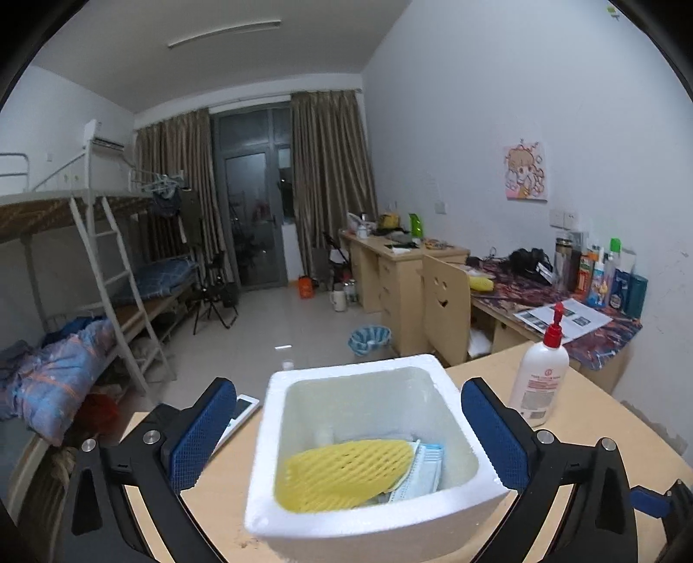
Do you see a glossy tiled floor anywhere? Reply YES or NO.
YES.
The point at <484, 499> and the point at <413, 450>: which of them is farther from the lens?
The point at <413, 450>.
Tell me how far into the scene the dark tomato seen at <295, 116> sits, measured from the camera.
Dark tomato not visible.
